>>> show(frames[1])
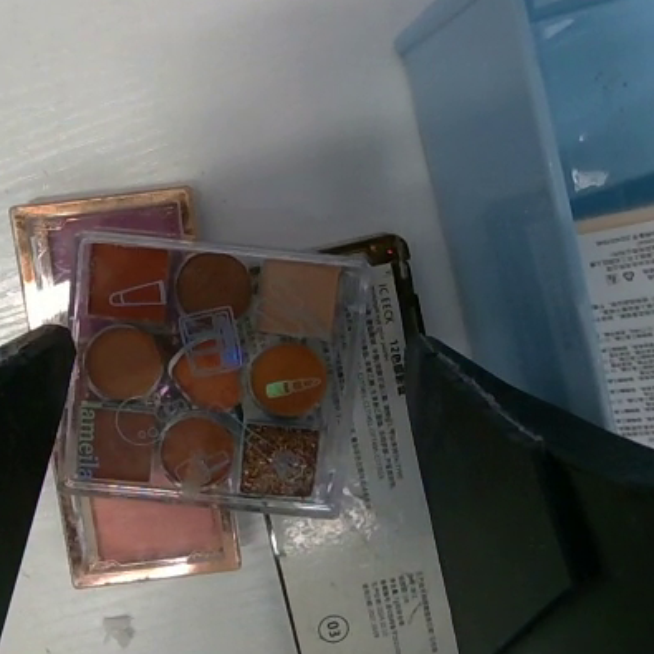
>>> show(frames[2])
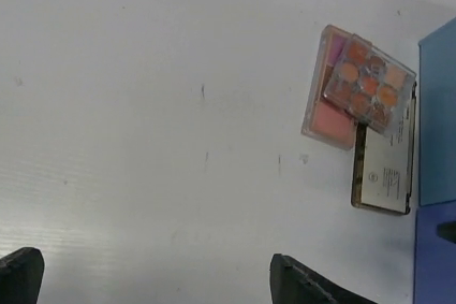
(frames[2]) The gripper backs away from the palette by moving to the left.
